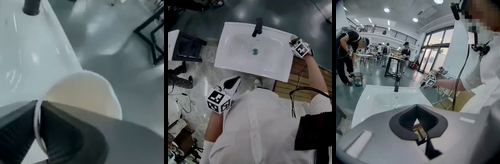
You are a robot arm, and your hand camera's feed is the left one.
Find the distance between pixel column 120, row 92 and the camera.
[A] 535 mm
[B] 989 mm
B
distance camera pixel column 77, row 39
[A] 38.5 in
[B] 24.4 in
A
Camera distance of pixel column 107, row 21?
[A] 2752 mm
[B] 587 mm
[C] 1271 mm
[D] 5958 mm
C
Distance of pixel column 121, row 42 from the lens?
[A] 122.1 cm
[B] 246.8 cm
A
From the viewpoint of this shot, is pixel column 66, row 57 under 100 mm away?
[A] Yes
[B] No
B
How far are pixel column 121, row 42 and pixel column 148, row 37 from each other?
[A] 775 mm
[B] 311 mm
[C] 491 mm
C
